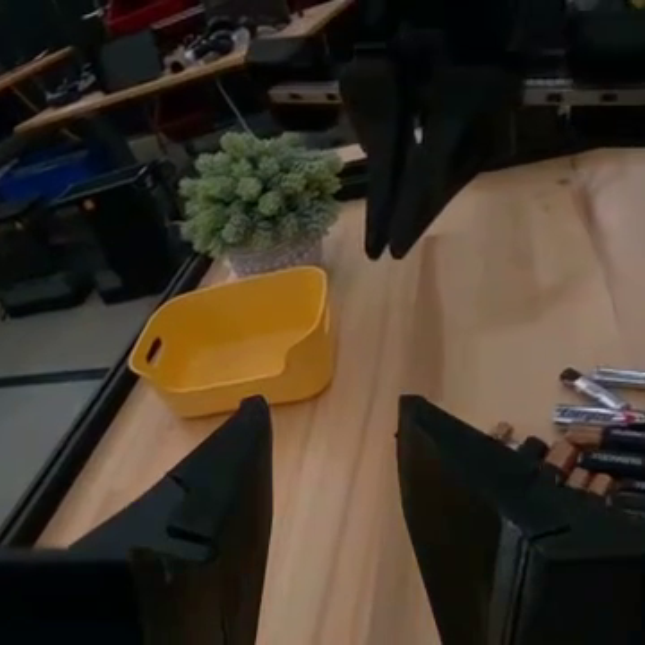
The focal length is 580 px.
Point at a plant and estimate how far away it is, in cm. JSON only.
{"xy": [258, 197], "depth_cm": 49.5}
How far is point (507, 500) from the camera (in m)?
0.067
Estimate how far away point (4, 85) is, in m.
3.305
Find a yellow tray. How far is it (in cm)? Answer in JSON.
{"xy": [235, 343], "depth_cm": 51.2}
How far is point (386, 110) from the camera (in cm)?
25.0
